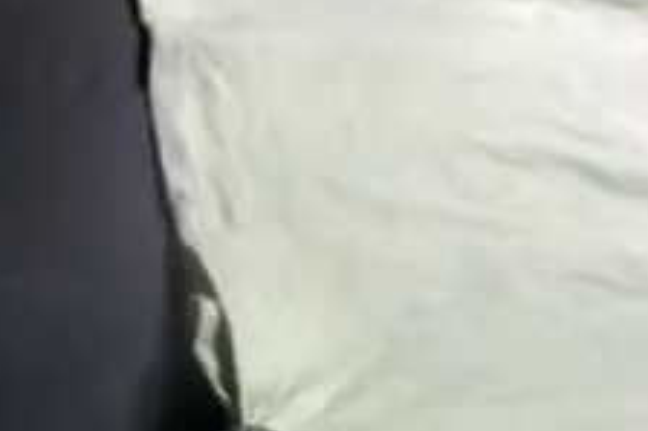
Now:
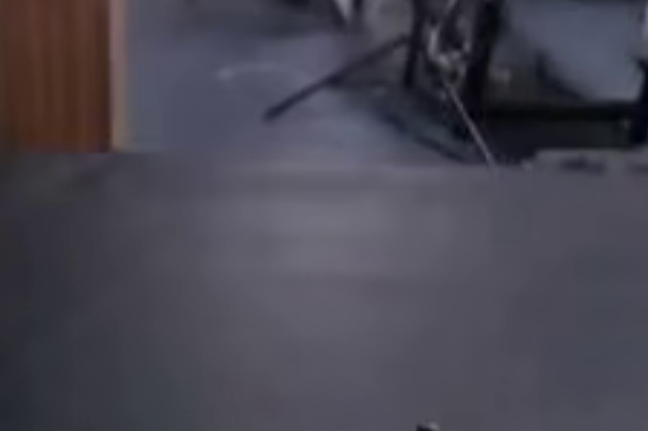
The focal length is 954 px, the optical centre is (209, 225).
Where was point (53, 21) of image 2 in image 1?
out of view
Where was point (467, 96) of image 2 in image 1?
out of view
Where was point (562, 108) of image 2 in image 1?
hidden
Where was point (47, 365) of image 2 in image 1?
out of view
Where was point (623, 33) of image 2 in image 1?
out of view
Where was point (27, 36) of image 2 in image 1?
out of view
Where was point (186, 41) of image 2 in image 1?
out of view
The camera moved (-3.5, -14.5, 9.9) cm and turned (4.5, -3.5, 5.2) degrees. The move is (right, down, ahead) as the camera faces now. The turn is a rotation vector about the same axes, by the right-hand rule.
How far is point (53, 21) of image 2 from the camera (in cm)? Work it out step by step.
Match in image 1: out of view, so can't triangulate
Estimated depth: about 105.8 cm
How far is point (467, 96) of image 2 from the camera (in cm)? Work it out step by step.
Match in image 1: out of view, so can't triangulate
Estimated depth: about 238.1 cm
